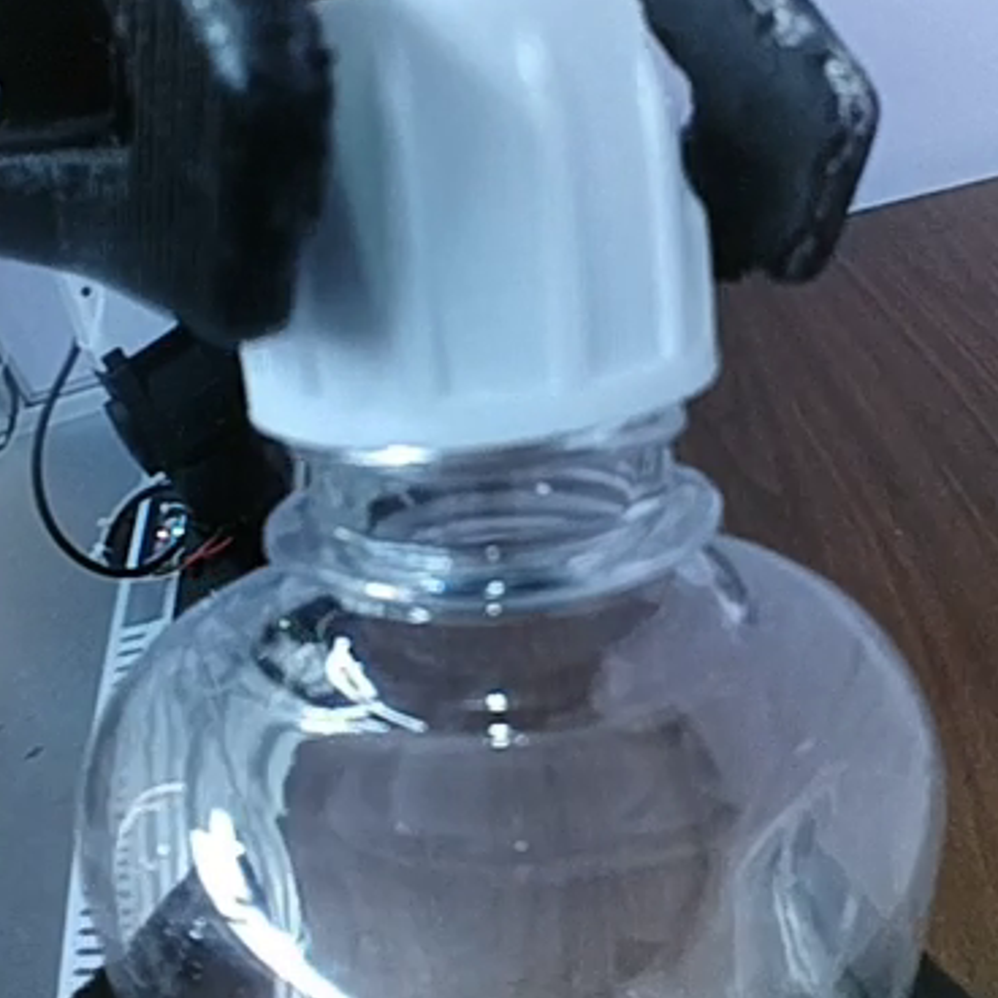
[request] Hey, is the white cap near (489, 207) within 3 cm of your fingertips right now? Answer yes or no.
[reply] No.
